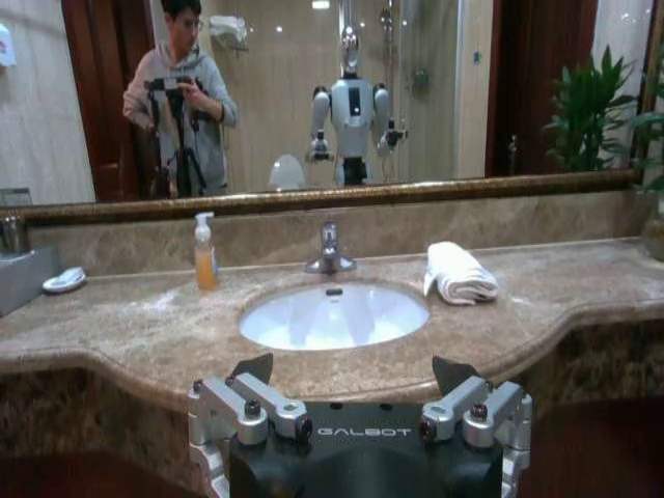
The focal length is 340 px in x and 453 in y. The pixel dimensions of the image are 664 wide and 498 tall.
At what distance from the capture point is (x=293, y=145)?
2981mm

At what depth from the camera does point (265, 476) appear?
0.330 feet

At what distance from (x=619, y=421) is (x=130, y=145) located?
2385 millimetres

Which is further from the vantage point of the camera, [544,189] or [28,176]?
[28,176]

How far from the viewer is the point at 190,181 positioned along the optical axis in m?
1.80

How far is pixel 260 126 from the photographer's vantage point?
295.9 centimetres

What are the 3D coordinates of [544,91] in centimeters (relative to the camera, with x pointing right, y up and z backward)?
(98.8, 56.9, -158.5)

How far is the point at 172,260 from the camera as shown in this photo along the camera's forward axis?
37.82 inches

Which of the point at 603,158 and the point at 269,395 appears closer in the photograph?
the point at 269,395

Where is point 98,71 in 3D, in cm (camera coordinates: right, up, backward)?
(-135.7, 77.0, -189.9)

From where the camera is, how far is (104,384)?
26.72 inches

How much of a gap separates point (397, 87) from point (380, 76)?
9.41 inches

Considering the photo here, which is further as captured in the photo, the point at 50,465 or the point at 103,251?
the point at 103,251

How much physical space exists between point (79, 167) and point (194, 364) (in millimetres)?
1199

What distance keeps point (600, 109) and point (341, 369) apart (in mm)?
1073

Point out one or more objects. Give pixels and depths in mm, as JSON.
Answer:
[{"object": "chrome tap", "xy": [330, 250], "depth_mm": 818}, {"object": "counter", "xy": [580, 296], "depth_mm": 707}, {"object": "towel", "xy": [459, 274], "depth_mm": 695}]

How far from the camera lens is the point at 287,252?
0.97 metres

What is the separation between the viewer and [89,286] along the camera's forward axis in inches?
35.78
